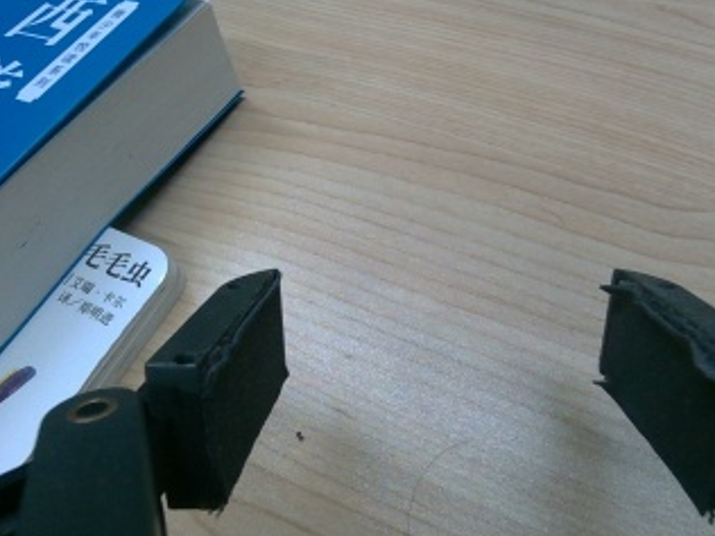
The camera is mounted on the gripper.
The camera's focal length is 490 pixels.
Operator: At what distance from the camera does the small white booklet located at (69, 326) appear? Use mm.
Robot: 140 mm.
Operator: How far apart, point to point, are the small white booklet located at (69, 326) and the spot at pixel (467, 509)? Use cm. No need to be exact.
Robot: 11 cm.
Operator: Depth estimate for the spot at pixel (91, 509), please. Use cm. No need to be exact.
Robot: 5 cm.
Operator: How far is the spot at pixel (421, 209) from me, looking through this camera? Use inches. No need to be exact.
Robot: 6 in.
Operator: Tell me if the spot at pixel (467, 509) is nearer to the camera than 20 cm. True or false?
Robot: True.
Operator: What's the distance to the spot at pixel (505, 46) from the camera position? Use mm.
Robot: 183 mm.
